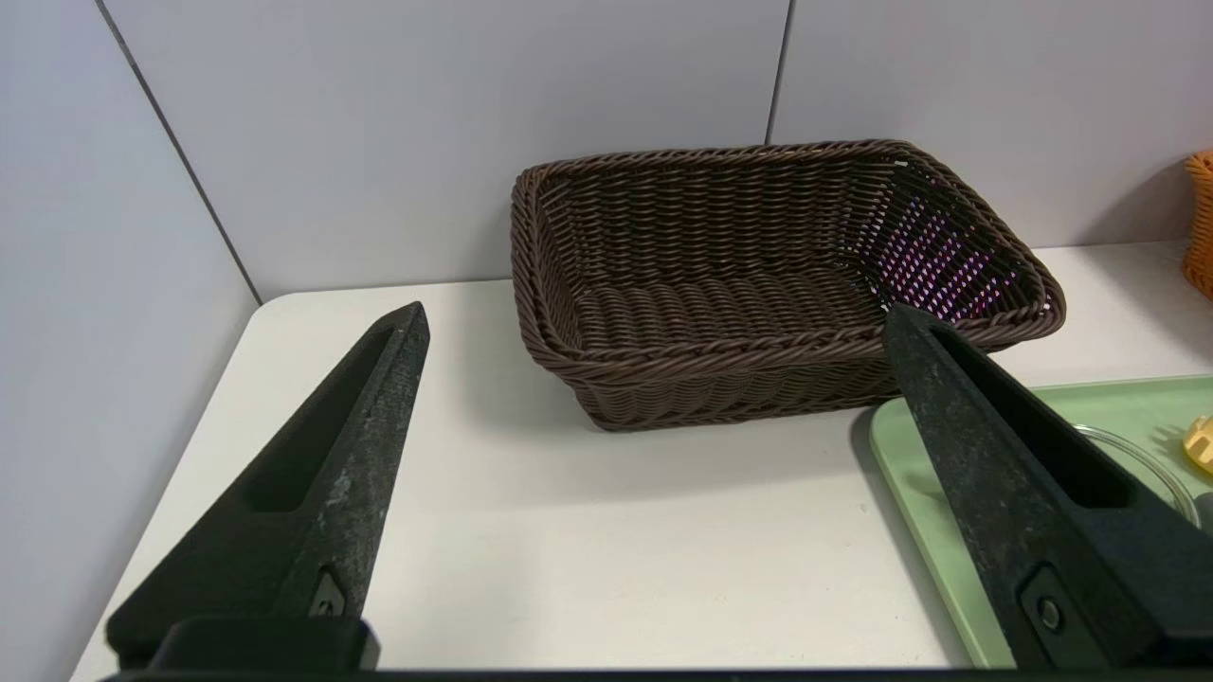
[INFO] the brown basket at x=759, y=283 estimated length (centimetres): 30.0
